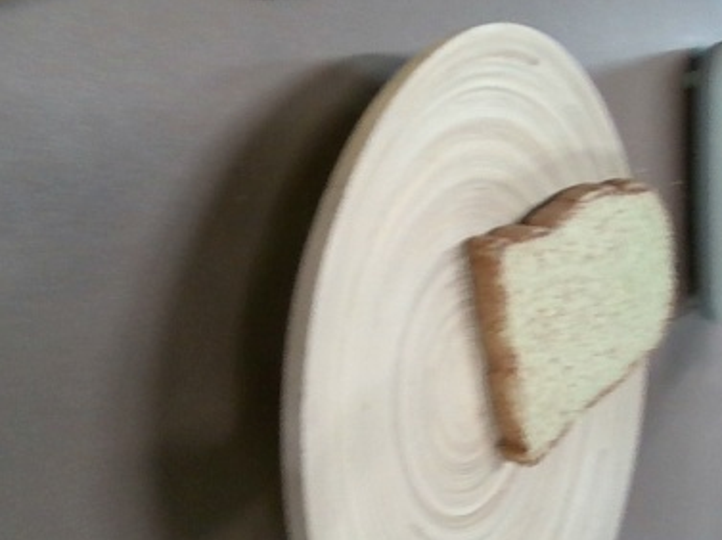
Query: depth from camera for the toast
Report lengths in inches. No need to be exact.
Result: 14 inches
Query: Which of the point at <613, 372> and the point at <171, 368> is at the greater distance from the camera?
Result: the point at <613, 372>
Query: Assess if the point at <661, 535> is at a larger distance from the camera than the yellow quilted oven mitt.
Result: I'd need a view that shows the yellow quilted oven mitt, and this one doesn't.
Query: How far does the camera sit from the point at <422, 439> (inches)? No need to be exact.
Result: 12 inches
